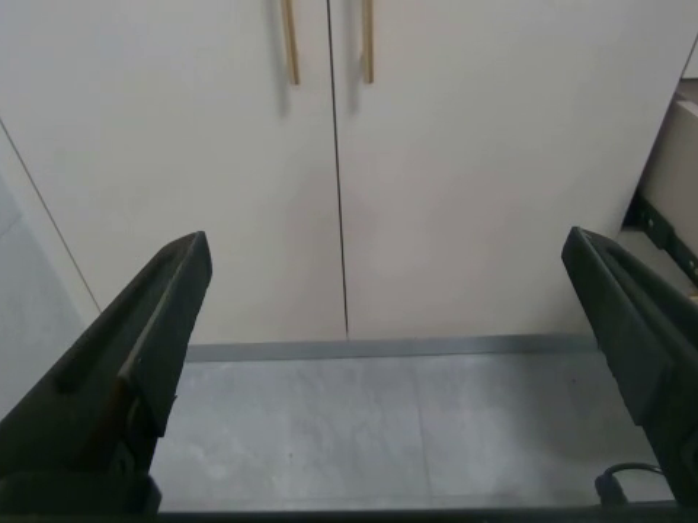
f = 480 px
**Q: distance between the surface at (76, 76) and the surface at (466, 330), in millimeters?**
The distance is about 631 millimeters.

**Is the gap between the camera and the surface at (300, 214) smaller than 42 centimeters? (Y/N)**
N

